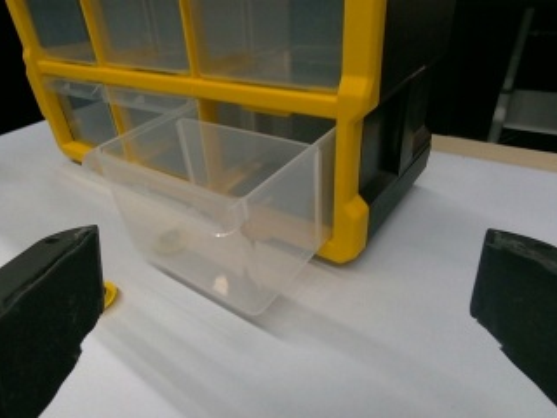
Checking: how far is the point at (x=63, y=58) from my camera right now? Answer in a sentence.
The point at (x=63, y=58) appears at a camera distance of 36.4 cm.

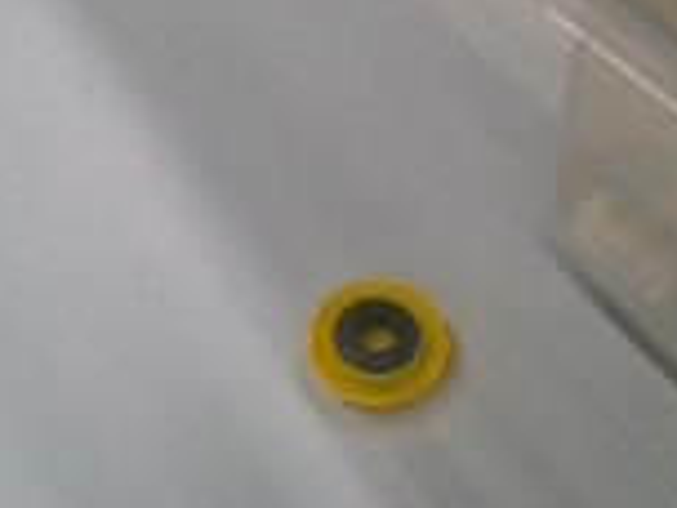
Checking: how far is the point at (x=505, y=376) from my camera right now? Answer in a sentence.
The point at (x=505, y=376) appears at a camera distance of 20.3 cm.

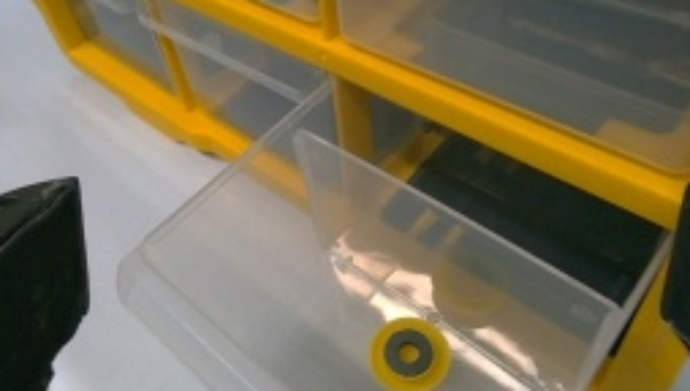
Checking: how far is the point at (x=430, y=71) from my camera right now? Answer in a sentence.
The point at (x=430, y=71) appears at a camera distance of 18.1 cm.

